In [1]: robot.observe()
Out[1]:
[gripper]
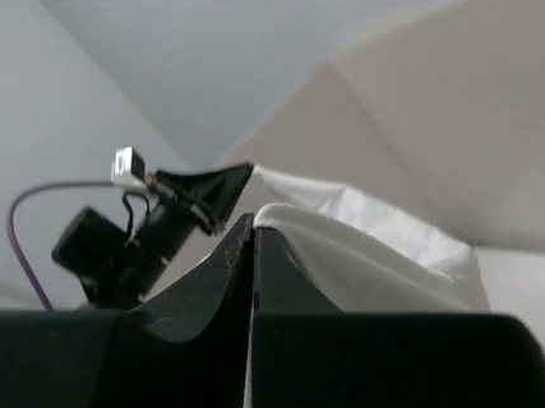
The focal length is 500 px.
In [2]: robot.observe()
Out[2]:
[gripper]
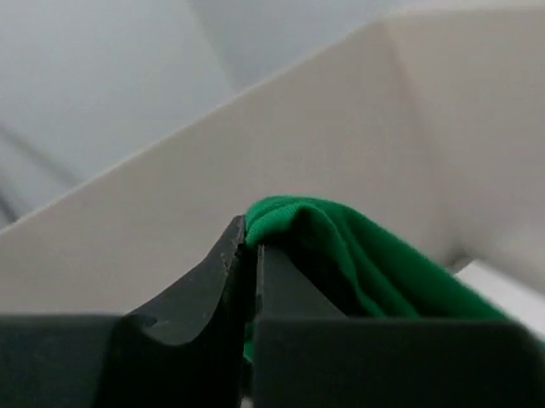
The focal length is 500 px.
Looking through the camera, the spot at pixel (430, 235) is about 1.08 metres away.
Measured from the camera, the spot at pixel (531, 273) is 0.91 metres away.
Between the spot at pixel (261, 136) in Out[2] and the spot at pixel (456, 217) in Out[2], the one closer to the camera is the spot at pixel (261, 136) in Out[2].
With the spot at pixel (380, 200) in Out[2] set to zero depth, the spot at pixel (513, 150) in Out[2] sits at -0.24 metres.
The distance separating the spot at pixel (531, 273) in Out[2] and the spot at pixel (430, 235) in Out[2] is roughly 0.22 metres.
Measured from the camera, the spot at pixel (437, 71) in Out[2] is 0.82 metres away.
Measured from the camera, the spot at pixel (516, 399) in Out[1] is 0.03 metres away.
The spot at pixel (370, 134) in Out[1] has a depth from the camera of 1.08 metres.
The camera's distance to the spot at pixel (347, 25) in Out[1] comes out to 0.97 metres.
